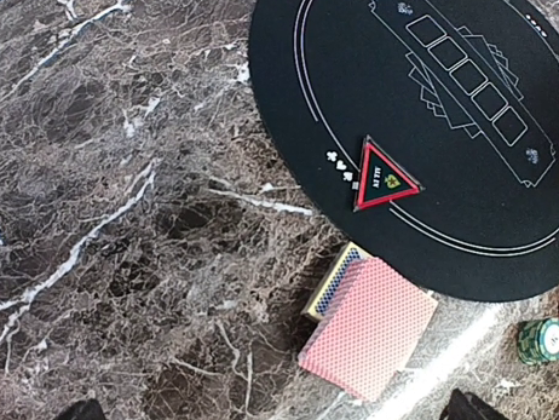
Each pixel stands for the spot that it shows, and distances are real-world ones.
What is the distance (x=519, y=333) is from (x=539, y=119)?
9.84 inches

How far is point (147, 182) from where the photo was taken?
12.69 inches

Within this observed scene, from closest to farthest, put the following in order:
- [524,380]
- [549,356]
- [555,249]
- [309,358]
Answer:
[309,358], [549,356], [524,380], [555,249]

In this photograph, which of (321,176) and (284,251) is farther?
(321,176)

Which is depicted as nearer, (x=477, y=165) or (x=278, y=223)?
(x=278, y=223)

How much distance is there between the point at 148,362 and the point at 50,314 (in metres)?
0.086

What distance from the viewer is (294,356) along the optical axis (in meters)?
0.305

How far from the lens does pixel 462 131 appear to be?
0.390 meters

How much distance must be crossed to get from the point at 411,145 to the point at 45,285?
34.0 cm

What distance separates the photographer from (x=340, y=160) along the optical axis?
1.165 feet

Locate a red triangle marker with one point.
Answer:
[380, 174]

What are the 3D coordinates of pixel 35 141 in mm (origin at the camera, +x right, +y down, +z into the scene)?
(-211, -60, 315)

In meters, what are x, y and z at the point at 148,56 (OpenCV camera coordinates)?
(-0.121, -0.143, 0.355)

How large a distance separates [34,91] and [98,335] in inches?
8.95

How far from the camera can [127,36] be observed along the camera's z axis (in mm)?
358

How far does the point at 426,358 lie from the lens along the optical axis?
0.320 meters

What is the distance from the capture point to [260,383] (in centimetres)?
29.4

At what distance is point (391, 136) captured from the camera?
371mm
